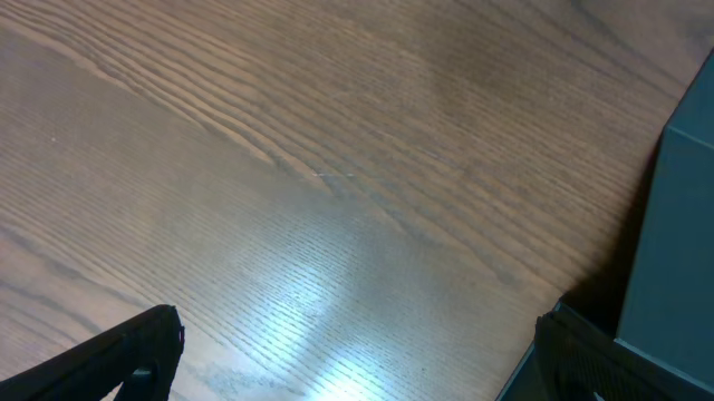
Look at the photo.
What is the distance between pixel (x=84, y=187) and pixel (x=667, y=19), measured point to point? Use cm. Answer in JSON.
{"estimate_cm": 54.3}
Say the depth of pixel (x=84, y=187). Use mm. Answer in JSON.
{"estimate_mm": 358}
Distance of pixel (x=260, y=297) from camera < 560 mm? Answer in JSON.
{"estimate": true}
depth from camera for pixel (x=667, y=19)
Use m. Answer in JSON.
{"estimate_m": 0.287}
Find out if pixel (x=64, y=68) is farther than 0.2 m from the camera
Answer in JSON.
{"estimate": true}
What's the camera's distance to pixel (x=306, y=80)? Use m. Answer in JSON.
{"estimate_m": 0.325}
